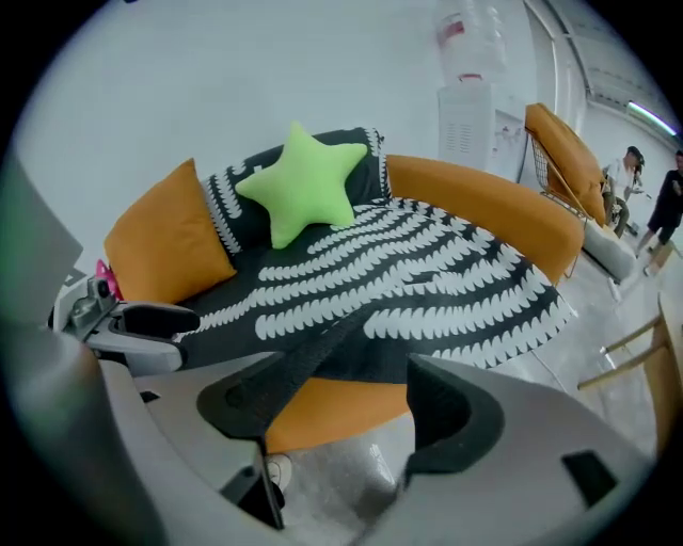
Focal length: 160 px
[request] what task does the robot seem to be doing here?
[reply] It seems to be tidying the sofa, handling the cushions or the throw on it.
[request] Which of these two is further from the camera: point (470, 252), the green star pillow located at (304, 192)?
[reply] green star pillow located at (304, 192)
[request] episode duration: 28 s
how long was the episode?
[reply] The episode lasted 28 s.
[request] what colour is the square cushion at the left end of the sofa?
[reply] The square cushion is orange.
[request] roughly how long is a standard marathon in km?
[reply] About 42.2 km
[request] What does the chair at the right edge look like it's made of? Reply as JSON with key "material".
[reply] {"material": "wood"}
